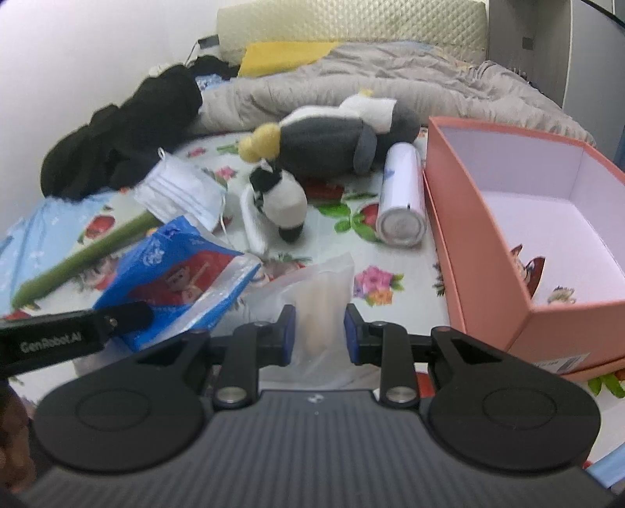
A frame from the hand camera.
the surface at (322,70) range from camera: 94.8 cm.
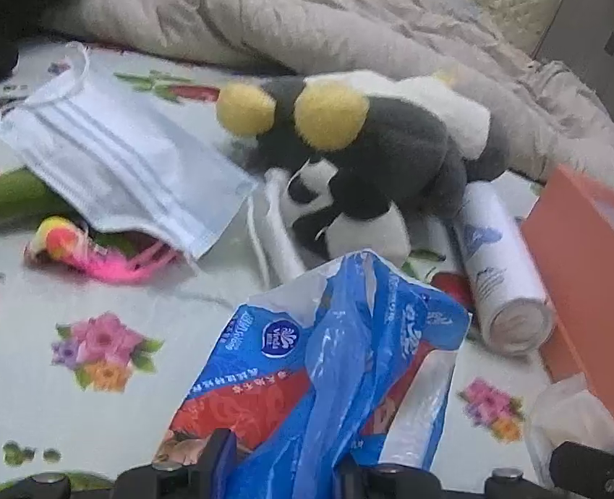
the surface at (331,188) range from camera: 33.8 cm.
